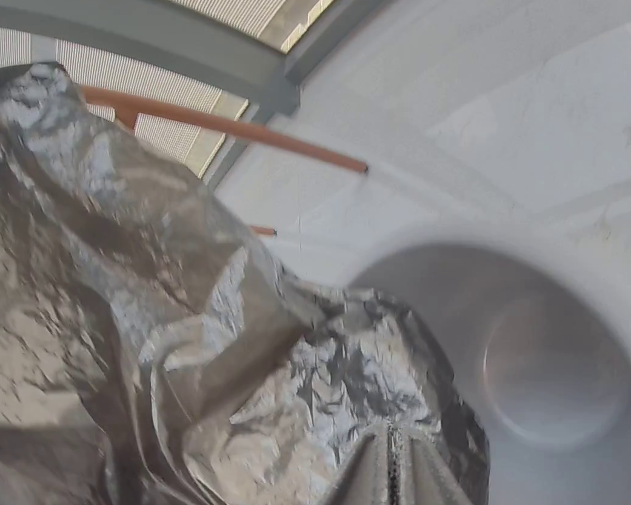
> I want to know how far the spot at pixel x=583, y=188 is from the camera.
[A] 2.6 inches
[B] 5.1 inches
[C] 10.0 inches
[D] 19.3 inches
C
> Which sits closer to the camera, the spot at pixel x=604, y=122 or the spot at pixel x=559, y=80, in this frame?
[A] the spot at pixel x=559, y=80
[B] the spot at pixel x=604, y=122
B
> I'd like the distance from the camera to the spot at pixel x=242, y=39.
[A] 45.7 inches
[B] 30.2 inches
B
